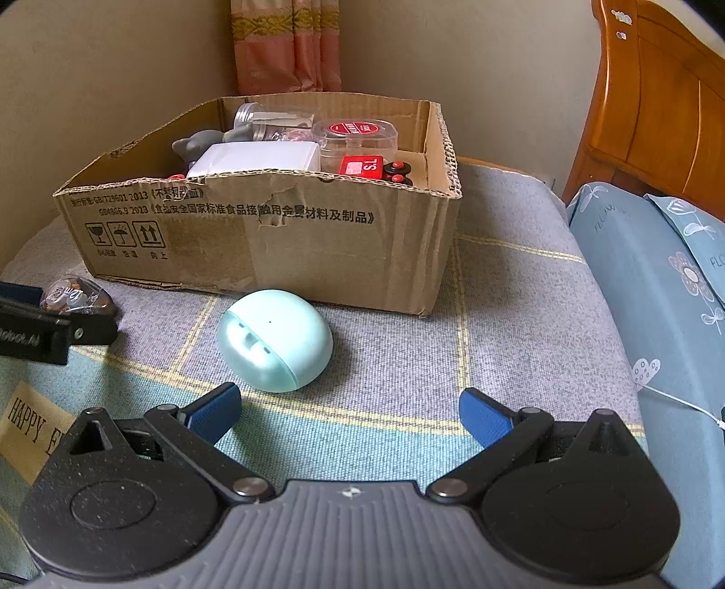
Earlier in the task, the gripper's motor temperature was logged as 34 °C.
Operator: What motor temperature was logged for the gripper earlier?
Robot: The logged motor temperature was 34 °C.
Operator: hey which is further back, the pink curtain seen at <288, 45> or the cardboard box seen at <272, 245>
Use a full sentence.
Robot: As for the pink curtain seen at <288, 45> and the cardboard box seen at <272, 245>, the farther away is the pink curtain.
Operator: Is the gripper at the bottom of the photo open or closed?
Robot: The gripper is open, with its two fingers spread apart.
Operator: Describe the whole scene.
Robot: A cardboard box with assorted small items inside sits on a grey and teal fabric surface, with a rounded mint green object in front of it. A black gripper with blue pads reaches in from the bottom, and another black device is at the left edge near a shiny item. Behind are a beige wall and a pink curtain, with a wooden headboard and blue bedding on the right.
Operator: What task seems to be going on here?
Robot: Sorting small items with a cardboard box
